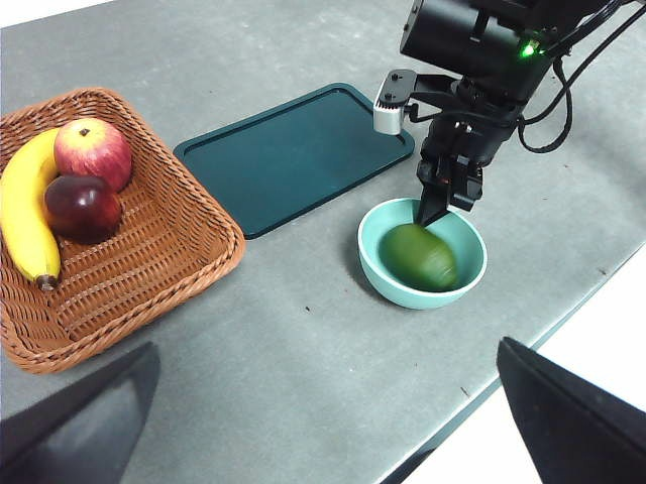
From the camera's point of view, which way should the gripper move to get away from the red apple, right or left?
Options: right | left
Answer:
right
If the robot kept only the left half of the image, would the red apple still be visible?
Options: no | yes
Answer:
yes
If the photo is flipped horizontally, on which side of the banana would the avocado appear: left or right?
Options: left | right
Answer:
left
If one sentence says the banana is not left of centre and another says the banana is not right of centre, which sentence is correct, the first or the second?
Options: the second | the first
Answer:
the second
